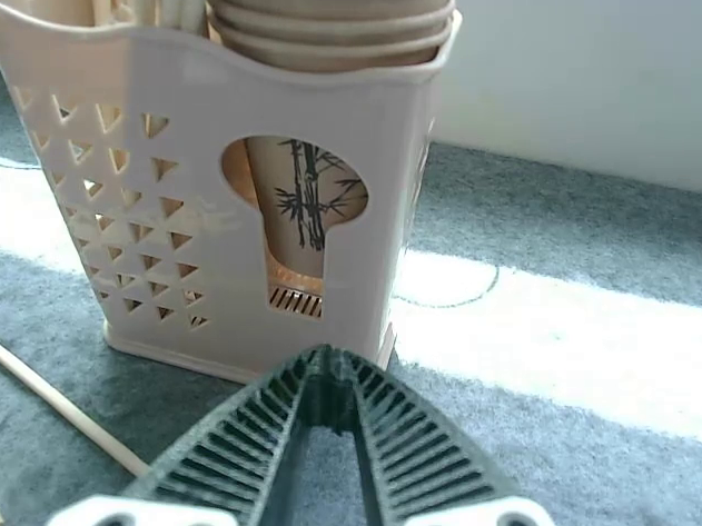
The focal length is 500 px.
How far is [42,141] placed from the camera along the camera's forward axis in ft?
0.583

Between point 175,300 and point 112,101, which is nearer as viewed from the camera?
point 112,101

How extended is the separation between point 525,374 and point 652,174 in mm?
268

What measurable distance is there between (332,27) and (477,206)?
26.5 cm

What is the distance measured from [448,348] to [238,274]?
12.4 cm

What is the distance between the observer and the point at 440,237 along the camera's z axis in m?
0.337

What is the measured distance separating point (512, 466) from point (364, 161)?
151mm

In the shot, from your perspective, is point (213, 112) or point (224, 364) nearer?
point (213, 112)

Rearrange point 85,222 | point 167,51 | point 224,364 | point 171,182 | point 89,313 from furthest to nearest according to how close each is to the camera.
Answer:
point 89,313
point 224,364
point 85,222
point 171,182
point 167,51

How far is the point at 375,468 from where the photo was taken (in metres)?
0.089

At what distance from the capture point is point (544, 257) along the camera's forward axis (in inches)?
12.95

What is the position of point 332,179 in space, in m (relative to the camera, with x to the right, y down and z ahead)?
(-0.006, -0.026, 0.156)

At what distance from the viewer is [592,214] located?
14.74 inches

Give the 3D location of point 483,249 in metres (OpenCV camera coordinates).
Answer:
(0.088, -0.009, 0.331)

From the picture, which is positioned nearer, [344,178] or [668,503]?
[344,178]

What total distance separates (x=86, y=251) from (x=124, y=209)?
0.126 feet

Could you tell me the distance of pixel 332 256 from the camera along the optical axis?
0.175 meters

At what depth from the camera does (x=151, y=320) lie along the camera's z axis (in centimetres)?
23.0

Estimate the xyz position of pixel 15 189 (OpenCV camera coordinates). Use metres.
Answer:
(-0.223, -0.049, 0.341)

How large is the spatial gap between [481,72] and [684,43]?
144mm

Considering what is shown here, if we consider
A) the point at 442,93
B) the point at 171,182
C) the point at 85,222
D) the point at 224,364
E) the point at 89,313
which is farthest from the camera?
the point at 442,93

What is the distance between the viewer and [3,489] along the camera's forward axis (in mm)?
193

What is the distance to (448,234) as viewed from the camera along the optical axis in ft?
1.120
